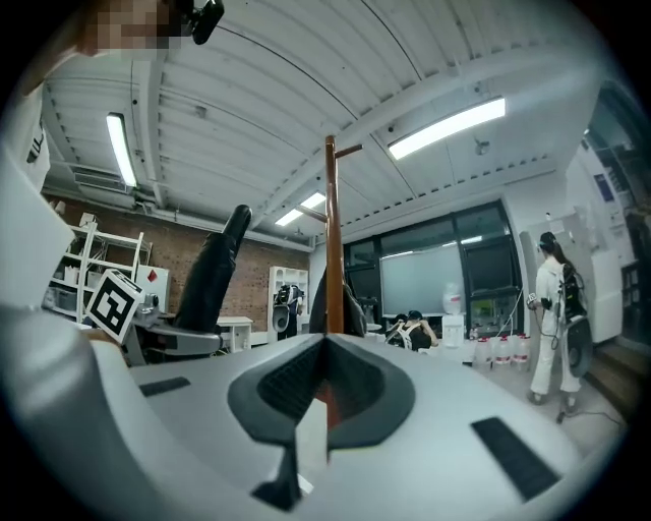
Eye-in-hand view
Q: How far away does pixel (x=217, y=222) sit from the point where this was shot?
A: 2.80 m
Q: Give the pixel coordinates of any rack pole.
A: (x=333, y=243)
